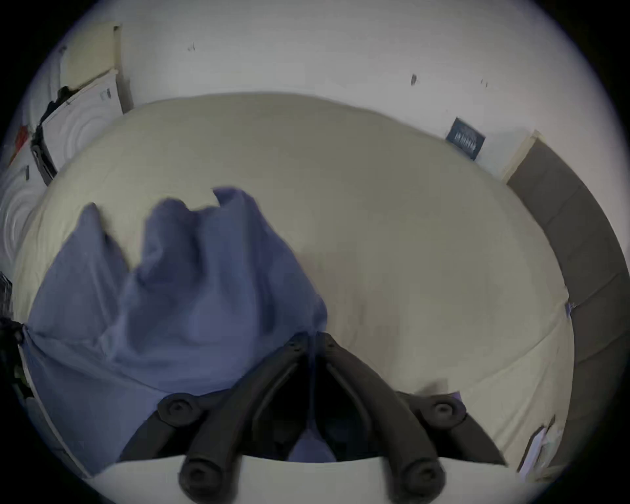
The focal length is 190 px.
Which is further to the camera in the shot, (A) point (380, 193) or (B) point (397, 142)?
(B) point (397, 142)

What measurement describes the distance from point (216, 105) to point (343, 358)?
698 mm

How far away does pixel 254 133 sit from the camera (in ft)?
0.941

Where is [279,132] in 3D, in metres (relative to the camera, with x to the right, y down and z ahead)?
(-0.067, -0.223, 0.297)

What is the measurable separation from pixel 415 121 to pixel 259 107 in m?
0.583

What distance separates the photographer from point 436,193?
265mm

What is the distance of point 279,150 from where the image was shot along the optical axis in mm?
255

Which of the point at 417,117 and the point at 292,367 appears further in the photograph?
the point at 417,117

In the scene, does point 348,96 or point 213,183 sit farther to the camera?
point 348,96

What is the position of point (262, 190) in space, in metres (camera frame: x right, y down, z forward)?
(-0.061, -0.071, 0.201)

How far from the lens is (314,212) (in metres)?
0.194

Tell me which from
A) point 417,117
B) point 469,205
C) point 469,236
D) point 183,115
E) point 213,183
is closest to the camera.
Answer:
point 213,183

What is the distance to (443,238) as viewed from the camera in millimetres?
209

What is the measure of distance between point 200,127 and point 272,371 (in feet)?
1.513

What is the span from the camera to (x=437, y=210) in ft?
0.778

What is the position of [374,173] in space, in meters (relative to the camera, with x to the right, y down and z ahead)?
(0.089, -0.118, 0.256)

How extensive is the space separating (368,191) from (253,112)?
0.377 meters

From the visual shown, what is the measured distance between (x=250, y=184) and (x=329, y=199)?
0.310 ft

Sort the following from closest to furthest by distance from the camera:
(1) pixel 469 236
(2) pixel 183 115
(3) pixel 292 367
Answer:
1. (3) pixel 292 367
2. (1) pixel 469 236
3. (2) pixel 183 115

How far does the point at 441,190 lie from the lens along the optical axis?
0.274 meters

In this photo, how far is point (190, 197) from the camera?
182mm

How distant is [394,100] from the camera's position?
51.1 cm

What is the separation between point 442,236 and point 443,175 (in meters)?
0.211
